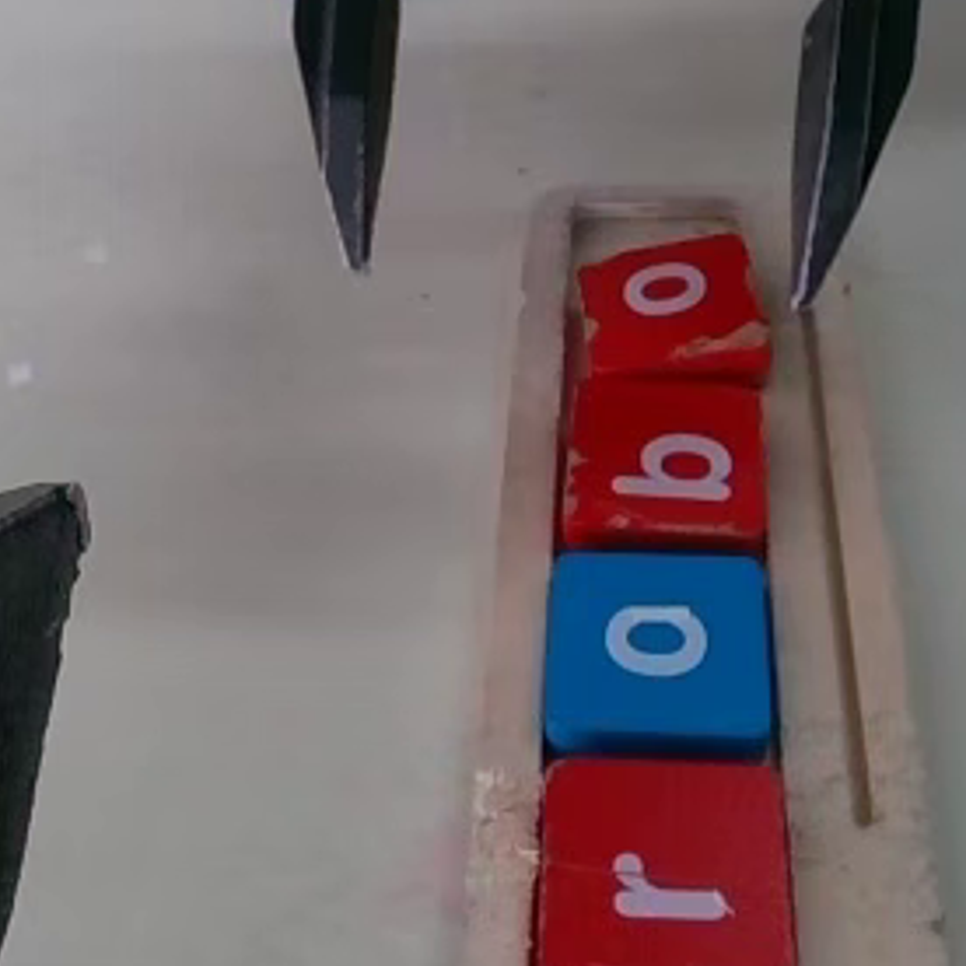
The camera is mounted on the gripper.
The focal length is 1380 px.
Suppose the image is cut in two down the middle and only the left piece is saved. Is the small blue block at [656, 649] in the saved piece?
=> no
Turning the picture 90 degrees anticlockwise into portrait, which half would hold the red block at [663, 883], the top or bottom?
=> top
